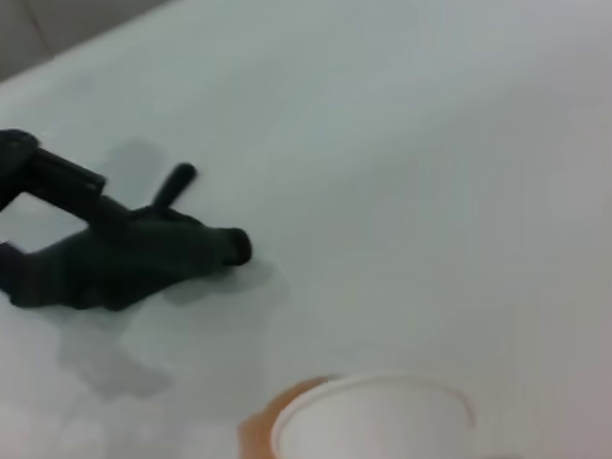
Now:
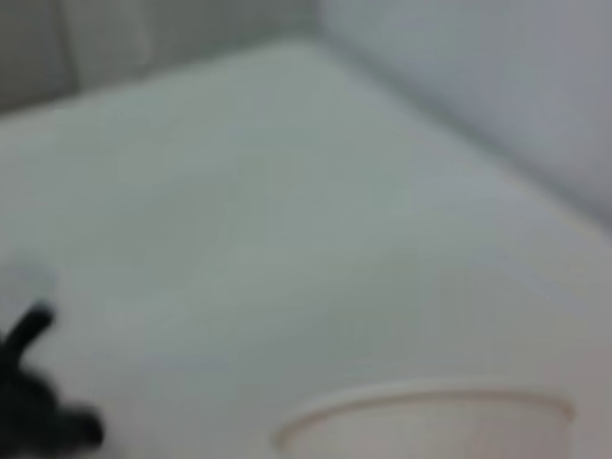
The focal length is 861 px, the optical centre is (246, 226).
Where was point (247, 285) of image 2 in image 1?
[363, 109]
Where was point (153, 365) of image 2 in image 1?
[285, 191]
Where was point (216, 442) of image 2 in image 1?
[352, 243]
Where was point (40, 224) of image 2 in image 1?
[165, 94]
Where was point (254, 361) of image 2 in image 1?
[378, 171]
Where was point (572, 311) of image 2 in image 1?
out of view
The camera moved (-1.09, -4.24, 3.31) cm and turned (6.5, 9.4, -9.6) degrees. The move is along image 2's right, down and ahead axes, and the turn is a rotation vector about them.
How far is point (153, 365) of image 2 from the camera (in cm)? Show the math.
Match in image 1: (285, 191)
Lens distortion: small
With the camera's turn undone = (285, 191) rotated by (-6.5, -9.4, 9.6) degrees = (141, 284)
Shift in y = 284 - 365 = -81 px
Pixels from centre = 284 - 226 = 58 px
Depth = (focal length * move down - pixels from centre * move ahead) / shift = (861 * (-4.24) - 58 * 3.31) / (-81) = (-3650.64 - 191.98) / (-81) = -3842.62 / (-81) = 47.4 cm
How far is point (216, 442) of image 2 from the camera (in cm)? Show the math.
Match in image 1: (352, 243)
Lens distortion: small
With the camera's turn undone = (352, 243) rotated by (-6.5, -9.4, 9.6) degrees = (198, 346)
Shift in y = 346 - 442 = -96 px
Pixels from centre = 346 - 226 = 120 px
Depth = (focal length * move down - pixels from centre * move ahead) / shift = (861 * (-4.24) - 120 * 3.31) / (-96) = (-3650.64 - 397.2) / (-96) = -4047.84 / (-96) = 42.2 cm
